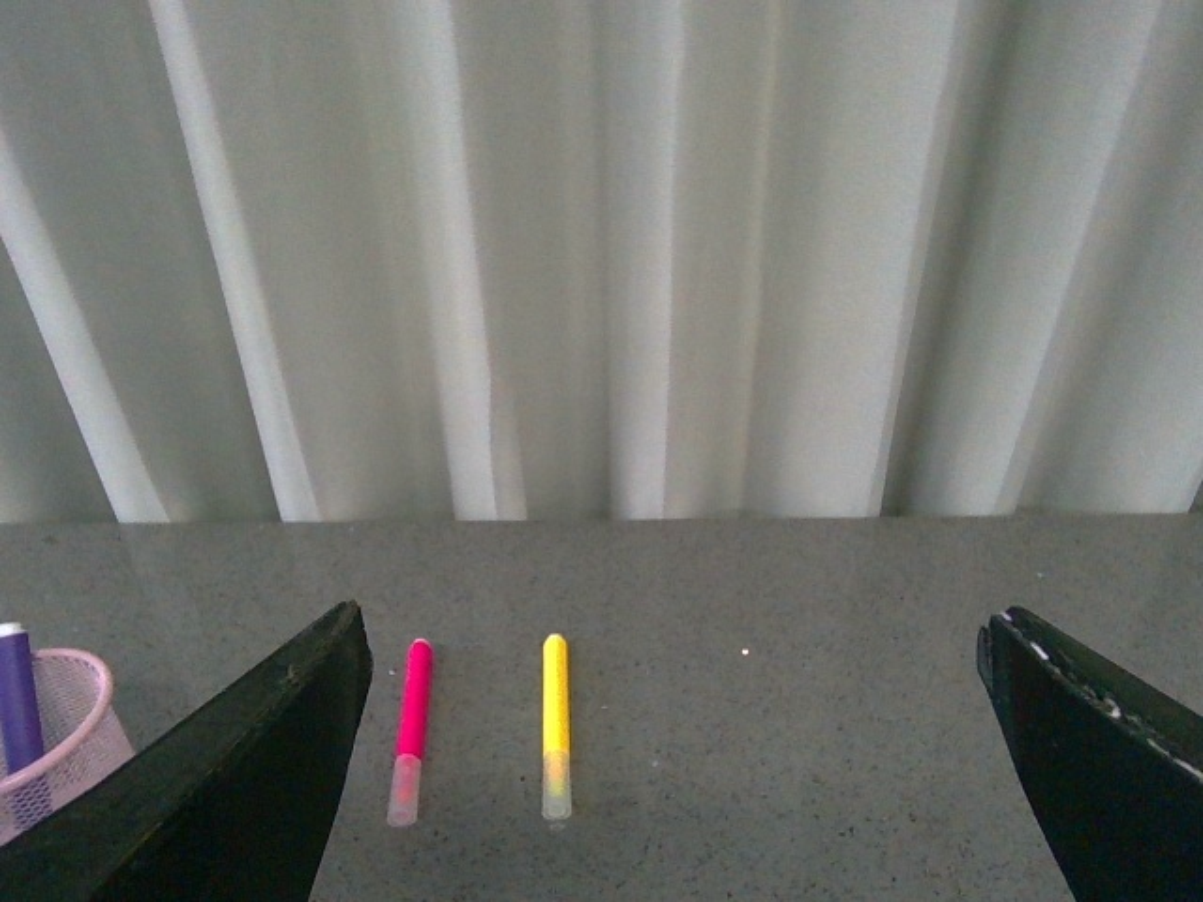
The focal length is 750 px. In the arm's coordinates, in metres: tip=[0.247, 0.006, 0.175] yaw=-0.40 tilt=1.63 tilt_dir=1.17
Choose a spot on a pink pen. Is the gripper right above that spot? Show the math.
Pink pen: at (410, 726)
Spot straight below the gripper: below the picture
Gap right in the picture: about -0.129 m
Gap up in the picture: about 0.240 m
Picture right, in the arm's axes = (cos(yaw), sin(yaw)) = (cos(-0.40), sin(-0.40)) = (0.921, -0.389)
Picture up, in the arm's axes = (-sin(yaw), cos(yaw)) = (0.389, 0.921)
Move = gap right * picture right + gap up * picture up = -0.129 * (0.921, -0.389) + 0.240 * (0.389, 0.921) = (-0.025, 0.271) m
Goal = tip + move = (0.247, 0.006) + (-0.025, 0.271) = (0.222, 0.277) m
Length of the move = sqrt((-0.025)^2 + 0.271^2) = 0.272 m
Lined up (within 0.02 m)? 0.272 >= 0.02, so no
